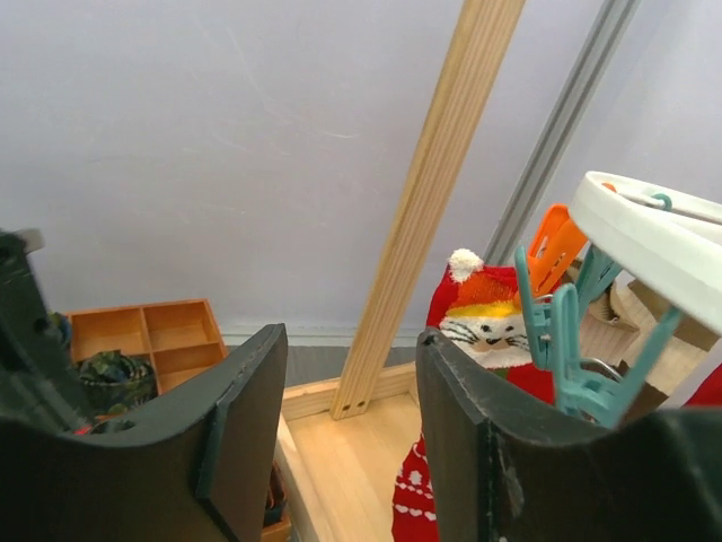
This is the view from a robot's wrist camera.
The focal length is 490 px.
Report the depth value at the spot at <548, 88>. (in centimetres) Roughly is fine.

I'd estimate 67 centimetres.

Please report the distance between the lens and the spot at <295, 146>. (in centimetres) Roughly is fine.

I'd estimate 64 centimetres.

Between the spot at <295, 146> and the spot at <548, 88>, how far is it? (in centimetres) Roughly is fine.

Looks like 36 centimetres.

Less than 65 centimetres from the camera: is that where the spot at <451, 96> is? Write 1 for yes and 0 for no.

1

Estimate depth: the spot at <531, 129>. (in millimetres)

That's 704 millimetres.

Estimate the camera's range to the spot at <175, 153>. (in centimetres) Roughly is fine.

61 centimetres.

